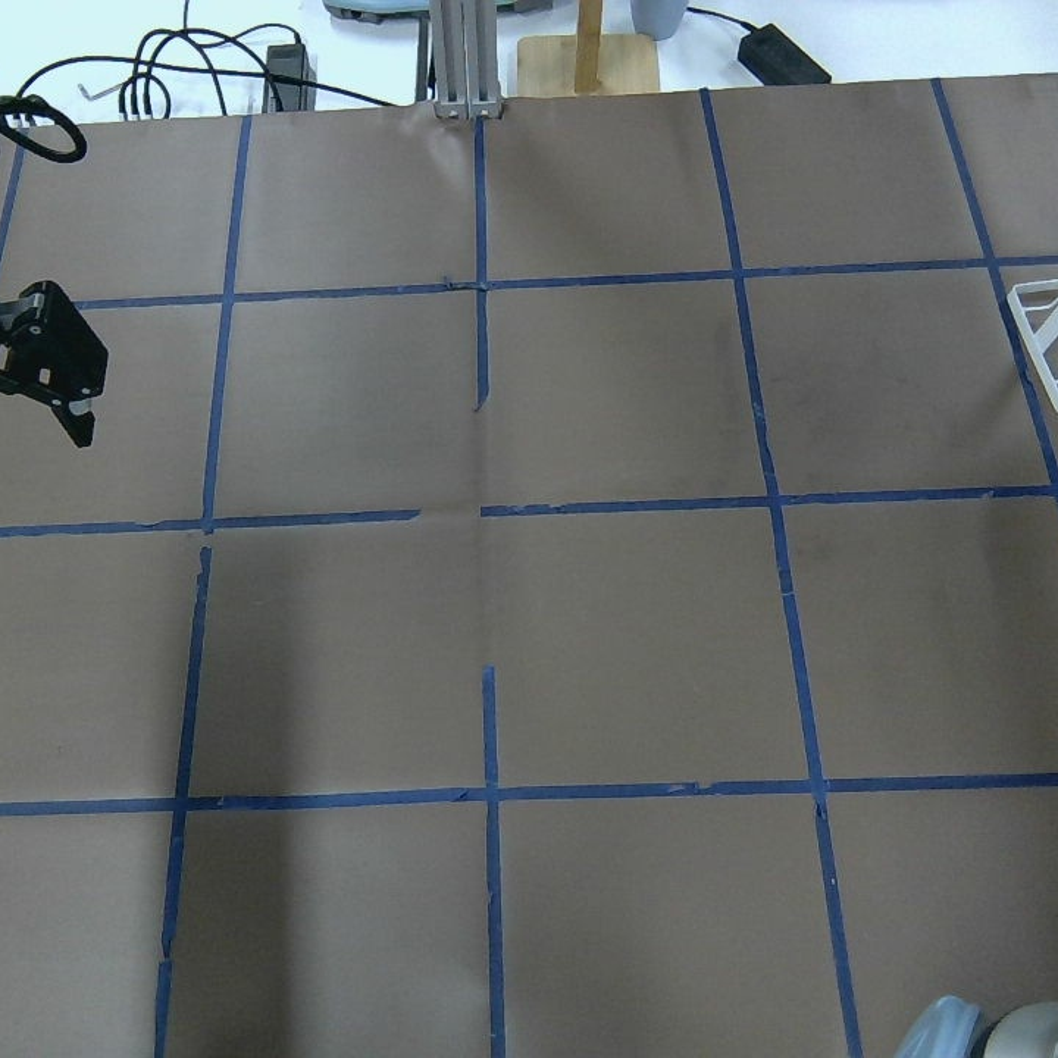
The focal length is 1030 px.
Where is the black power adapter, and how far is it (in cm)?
(775, 59), 115.7 cm
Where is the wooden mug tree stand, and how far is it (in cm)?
(589, 60), 114.2 cm
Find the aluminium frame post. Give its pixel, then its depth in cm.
(463, 34), 97.2 cm
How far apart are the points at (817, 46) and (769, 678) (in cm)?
79.2
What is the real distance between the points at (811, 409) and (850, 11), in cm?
60.9
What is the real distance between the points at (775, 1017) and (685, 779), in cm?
17.0
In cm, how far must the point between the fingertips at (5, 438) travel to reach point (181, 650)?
31.3
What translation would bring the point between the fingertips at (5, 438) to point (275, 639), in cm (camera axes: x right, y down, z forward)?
10.1, 14.2, 27.2
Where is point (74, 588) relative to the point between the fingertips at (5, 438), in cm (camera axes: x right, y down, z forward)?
-7.5, 10.1, 30.0
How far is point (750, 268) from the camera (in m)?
0.978
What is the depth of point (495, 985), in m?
0.725
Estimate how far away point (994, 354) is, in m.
0.919
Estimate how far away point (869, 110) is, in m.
1.044
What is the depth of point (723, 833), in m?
0.766
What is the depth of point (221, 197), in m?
1.044
